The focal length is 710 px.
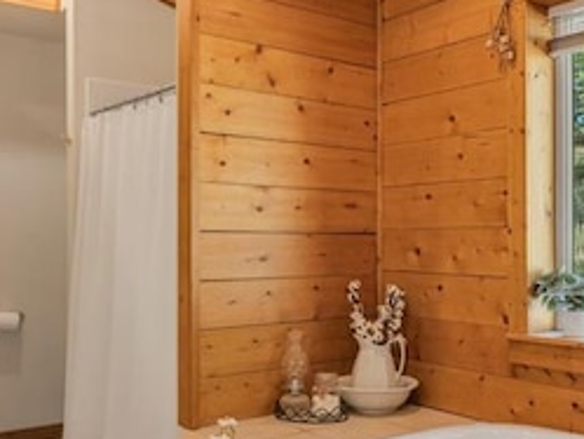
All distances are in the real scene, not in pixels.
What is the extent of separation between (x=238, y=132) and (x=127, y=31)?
60.6 inches

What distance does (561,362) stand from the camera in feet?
6.93

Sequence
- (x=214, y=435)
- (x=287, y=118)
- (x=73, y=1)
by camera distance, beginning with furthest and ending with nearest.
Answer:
(x=73, y=1), (x=287, y=118), (x=214, y=435)

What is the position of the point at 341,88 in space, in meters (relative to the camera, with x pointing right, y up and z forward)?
(0.20, 0.50, 2.72)

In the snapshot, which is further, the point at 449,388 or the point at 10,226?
the point at 10,226

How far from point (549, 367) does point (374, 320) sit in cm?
74

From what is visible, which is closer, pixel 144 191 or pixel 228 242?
pixel 228 242

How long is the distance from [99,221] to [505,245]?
1825 mm

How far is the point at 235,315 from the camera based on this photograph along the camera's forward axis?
8.07 feet

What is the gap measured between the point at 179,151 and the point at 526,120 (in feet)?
3.79

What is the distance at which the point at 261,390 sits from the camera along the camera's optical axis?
2496mm

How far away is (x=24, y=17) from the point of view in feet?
12.4

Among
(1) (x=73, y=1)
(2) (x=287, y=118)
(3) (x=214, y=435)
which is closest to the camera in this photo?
(3) (x=214, y=435)

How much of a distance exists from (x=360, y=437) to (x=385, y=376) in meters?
0.33

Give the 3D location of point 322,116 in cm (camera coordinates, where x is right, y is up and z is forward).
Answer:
(12, 39, 267)

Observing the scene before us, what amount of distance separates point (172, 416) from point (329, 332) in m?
0.67

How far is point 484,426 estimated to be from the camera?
2.11 metres

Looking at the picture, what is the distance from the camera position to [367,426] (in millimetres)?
2334

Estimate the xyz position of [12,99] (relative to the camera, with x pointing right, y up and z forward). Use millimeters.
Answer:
(-1516, 654, 4106)

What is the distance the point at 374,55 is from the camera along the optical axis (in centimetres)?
280

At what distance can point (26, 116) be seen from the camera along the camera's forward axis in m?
4.14

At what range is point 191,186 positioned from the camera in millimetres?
2397

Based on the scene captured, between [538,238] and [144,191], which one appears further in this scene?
[144,191]
